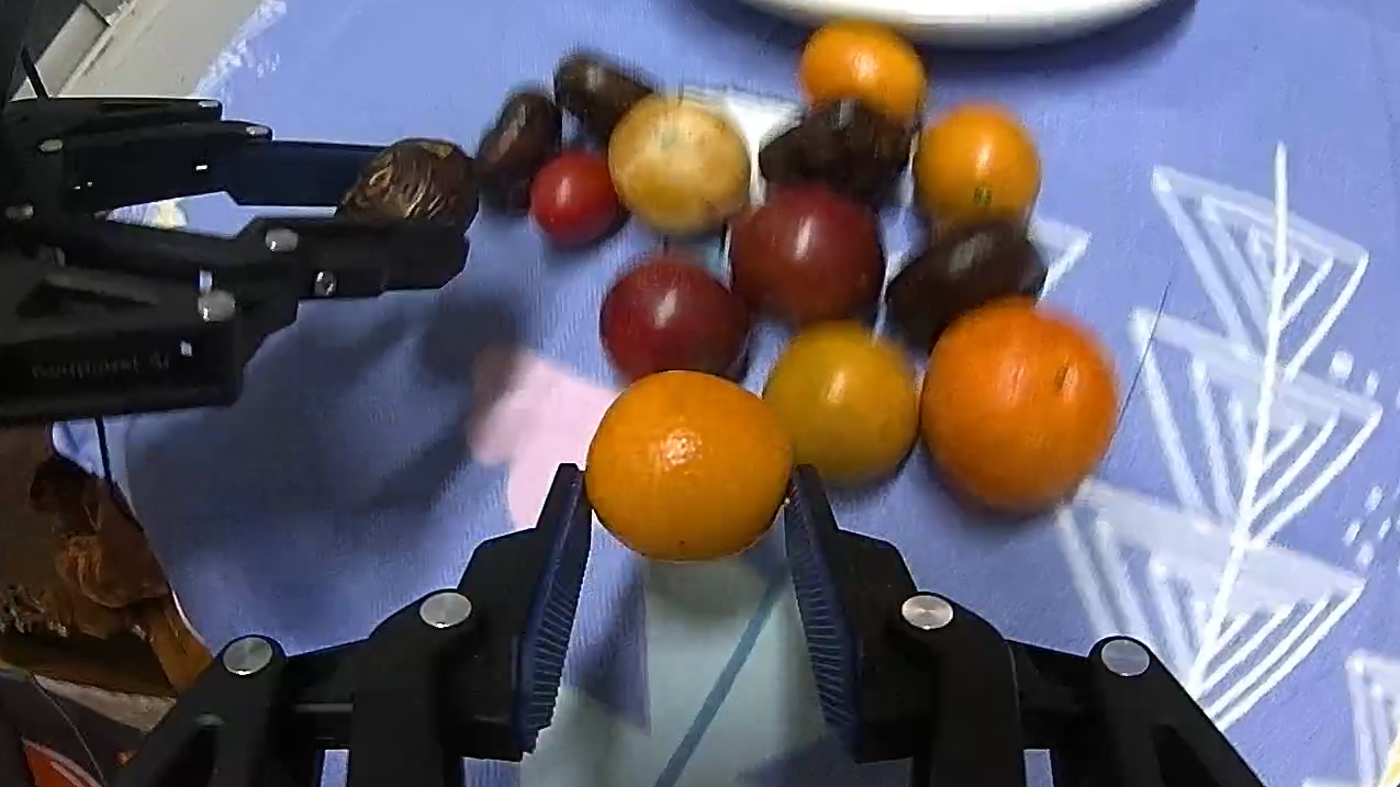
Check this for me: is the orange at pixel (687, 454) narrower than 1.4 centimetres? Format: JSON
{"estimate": false}
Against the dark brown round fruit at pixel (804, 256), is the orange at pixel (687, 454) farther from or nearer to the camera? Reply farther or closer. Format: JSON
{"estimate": "closer"}
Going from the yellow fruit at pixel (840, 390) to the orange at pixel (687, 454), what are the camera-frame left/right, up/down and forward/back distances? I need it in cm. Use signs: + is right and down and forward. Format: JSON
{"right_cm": -3.3, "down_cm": 0.6, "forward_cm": -3.5}
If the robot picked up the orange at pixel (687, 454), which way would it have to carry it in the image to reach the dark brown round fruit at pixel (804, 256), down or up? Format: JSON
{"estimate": "up"}
